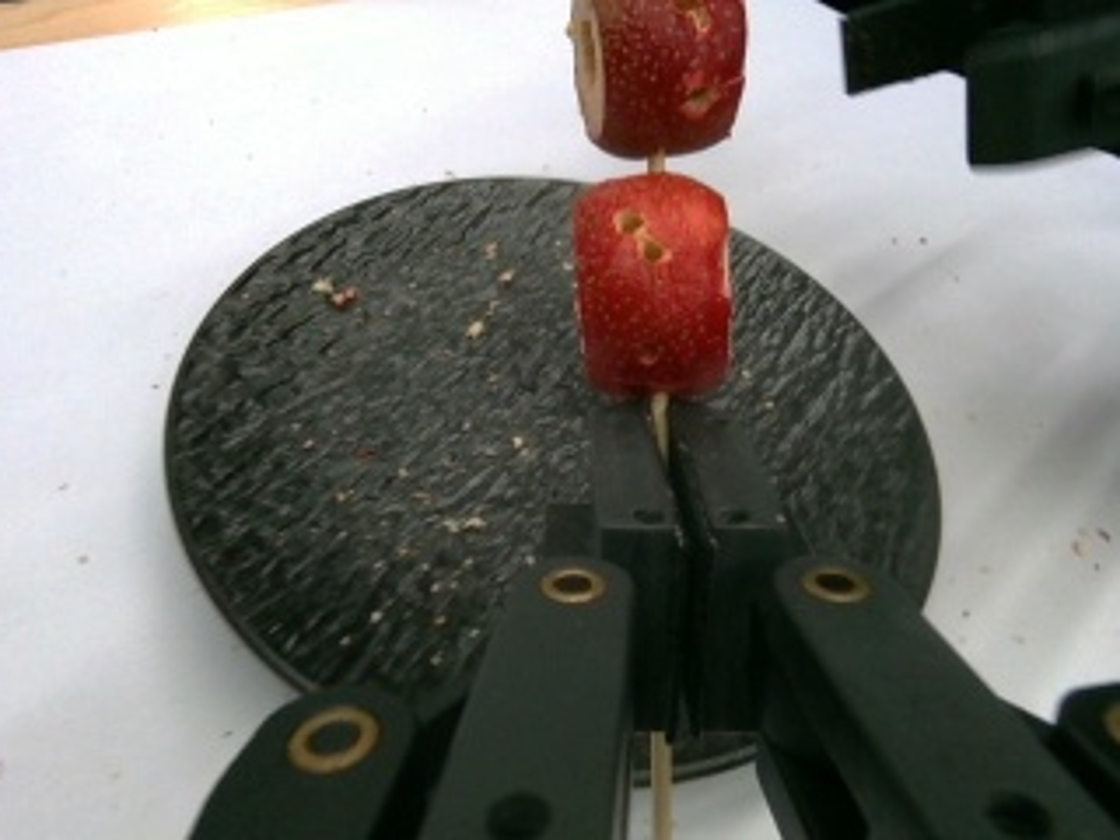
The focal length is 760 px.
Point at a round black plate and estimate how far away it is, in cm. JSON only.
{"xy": [376, 418], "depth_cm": 20.9}
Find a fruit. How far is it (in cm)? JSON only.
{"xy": [659, 47], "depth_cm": 8.8}
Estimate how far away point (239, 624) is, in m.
0.155
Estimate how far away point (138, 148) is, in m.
0.291
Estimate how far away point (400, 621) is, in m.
0.168
